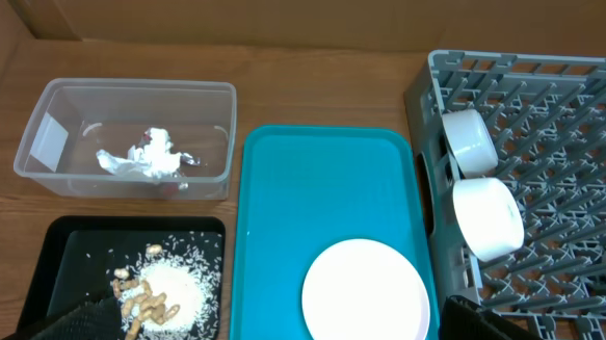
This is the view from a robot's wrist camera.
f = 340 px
In gripper-forward terms, how far away is the cup @ column 489, row 216 from the tips, in cm? No need to be exact. Spell it out.
=> Twenty-nine centimetres.
Does the end effector need a leftward or rightward shift to align with the cup @ column 489, row 216?
=> Right.
